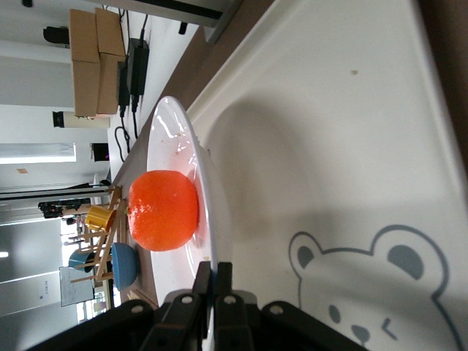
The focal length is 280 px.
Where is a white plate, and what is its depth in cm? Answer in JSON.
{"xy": [174, 149], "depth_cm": 27.3}
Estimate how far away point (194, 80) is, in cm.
34.8
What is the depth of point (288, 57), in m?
0.19
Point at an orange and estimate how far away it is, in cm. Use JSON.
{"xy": [163, 200], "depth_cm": 23.1}
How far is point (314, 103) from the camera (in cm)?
17.6
